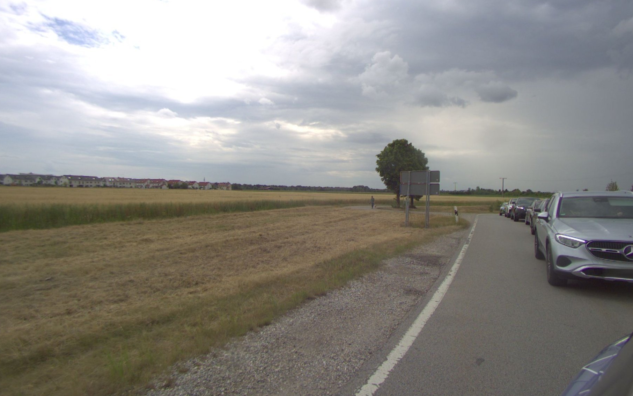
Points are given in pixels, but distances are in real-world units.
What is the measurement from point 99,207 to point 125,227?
4.20 m

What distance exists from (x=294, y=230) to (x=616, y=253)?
10.9 m

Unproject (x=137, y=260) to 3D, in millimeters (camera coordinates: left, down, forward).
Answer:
(4071, 1374, 7855)

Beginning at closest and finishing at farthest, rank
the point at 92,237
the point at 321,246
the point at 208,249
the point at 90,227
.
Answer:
the point at 208,249
the point at 321,246
the point at 92,237
the point at 90,227

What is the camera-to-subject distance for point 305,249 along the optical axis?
9.84m

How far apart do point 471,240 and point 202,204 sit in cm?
1767

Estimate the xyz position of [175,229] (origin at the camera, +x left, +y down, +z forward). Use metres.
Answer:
(5.72, 1.22, 14.04)

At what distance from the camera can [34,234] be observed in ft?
36.0

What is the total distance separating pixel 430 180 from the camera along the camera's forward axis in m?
18.2

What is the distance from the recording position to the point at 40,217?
46.9 ft

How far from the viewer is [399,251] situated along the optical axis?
912 cm

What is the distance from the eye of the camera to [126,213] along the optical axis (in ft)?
60.1

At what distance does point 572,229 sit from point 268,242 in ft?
26.1

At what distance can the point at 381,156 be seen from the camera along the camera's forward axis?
42.4 metres

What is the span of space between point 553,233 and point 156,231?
39.9ft

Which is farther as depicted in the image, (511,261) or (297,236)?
(297,236)

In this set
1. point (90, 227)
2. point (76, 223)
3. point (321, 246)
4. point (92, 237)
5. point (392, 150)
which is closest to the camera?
point (321, 246)

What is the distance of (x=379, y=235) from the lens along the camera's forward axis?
14003mm

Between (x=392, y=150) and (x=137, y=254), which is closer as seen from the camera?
(x=137, y=254)

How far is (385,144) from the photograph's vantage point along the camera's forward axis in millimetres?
42933

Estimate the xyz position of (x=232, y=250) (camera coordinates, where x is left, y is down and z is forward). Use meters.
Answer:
(2.31, 1.39, 9.49)

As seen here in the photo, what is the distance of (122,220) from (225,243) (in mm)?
10156

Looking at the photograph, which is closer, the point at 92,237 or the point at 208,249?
the point at 208,249
